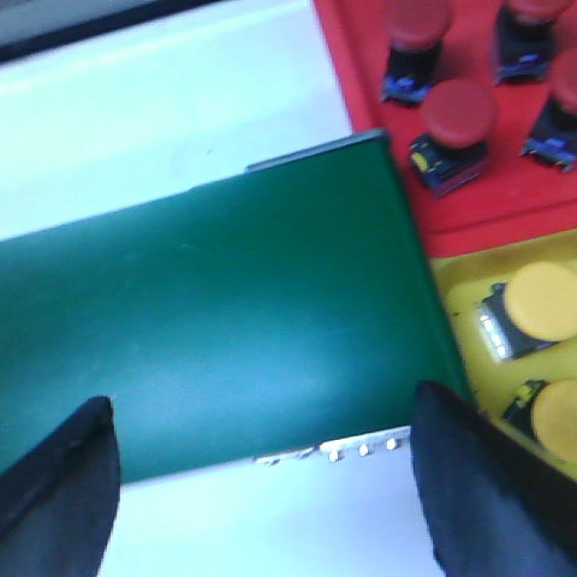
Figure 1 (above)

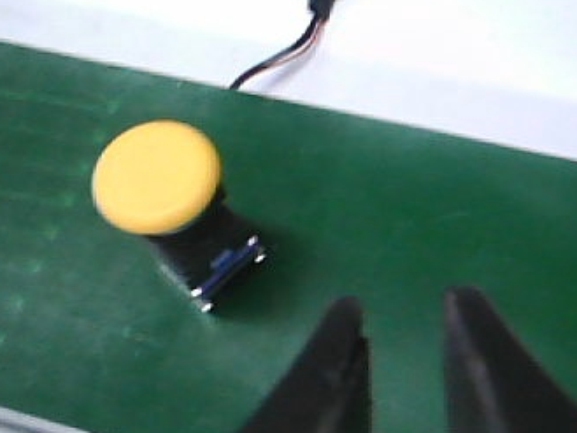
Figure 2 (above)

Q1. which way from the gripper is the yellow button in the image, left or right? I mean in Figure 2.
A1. left

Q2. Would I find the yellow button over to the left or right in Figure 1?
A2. right

